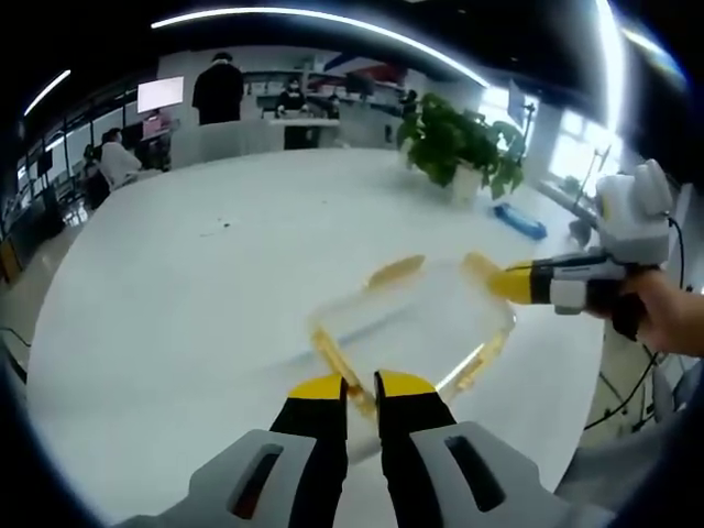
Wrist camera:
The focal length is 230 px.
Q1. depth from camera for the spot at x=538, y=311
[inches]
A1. about 11.3 in

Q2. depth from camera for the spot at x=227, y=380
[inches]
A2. about 6.6 in

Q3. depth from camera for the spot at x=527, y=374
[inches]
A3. about 7.8 in

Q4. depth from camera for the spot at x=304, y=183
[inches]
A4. about 22.1 in

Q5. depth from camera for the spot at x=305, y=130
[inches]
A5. about 111.7 in

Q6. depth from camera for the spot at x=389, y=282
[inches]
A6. about 7.3 in

